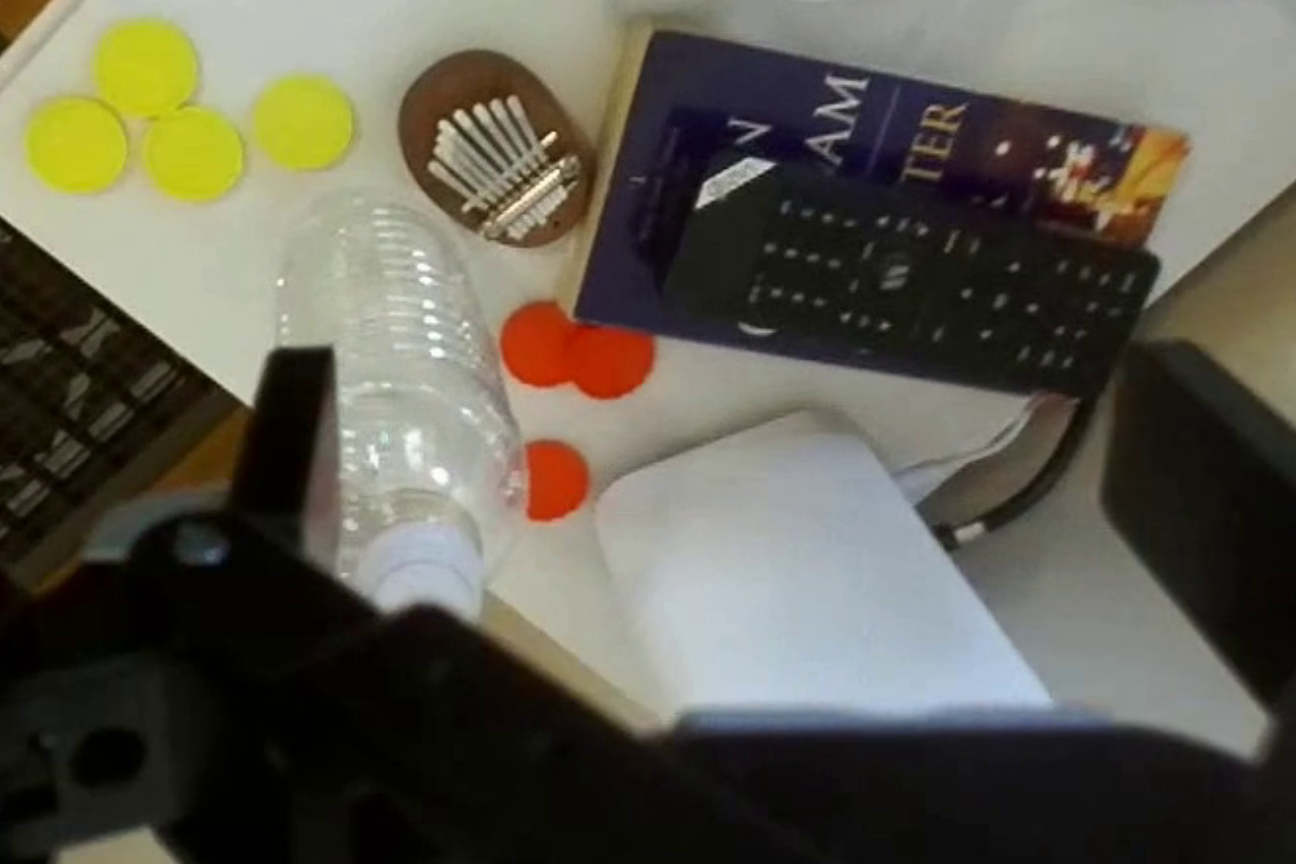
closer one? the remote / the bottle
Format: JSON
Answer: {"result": "bottle"}
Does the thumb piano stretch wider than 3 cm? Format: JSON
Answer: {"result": true}
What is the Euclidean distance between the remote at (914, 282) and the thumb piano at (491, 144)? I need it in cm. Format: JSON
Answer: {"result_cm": 14.2}
